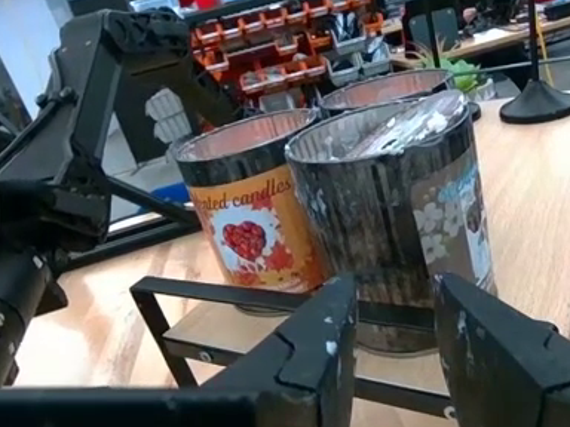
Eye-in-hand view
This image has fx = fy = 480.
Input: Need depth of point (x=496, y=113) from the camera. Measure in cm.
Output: The depth is 45.2 centimeters.
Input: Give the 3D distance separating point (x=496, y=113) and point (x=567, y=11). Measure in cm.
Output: approx 237.8 centimeters
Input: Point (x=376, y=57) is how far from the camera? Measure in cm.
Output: 225.5 centimeters from the camera.
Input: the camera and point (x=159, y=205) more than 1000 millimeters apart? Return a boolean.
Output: False
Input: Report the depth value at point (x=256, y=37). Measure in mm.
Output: About 2286 millimeters.
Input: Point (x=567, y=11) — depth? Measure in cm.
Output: That's 225.3 centimeters.
